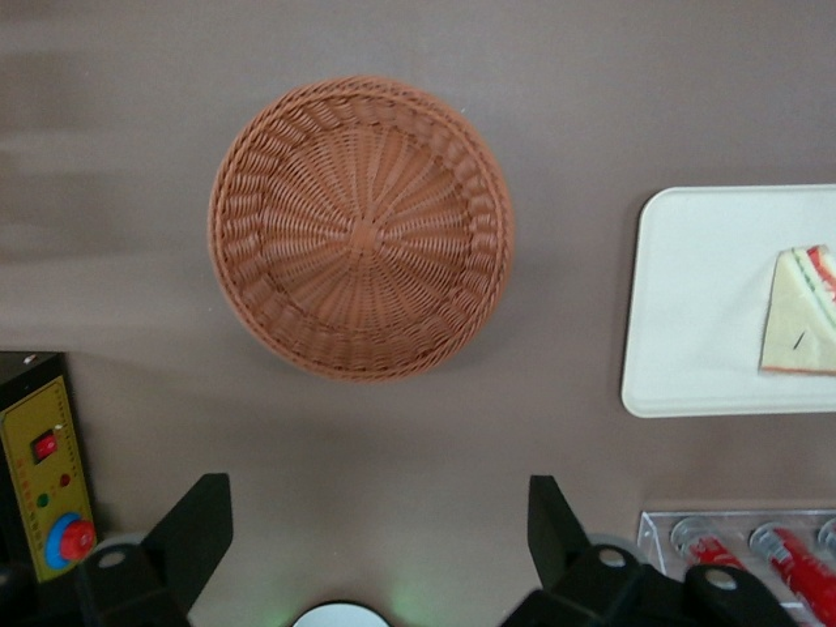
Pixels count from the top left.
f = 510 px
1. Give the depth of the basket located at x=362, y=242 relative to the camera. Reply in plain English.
From the viewpoint of this photo, the basket located at x=362, y=242 is 528 millimeters away.
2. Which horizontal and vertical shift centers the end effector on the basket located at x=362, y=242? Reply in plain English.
Aiming the tool tip at the basket located at x=362, y=242 without moving forward requires 47 millimeters left and 71 millimeters up.
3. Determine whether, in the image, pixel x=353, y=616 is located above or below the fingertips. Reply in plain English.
In the image, pixel x=353, y=616 is below the fingertips.
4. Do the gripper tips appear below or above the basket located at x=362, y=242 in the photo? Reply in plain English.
In the photo, the gripper tips are below the basket located at x=362, y=242.
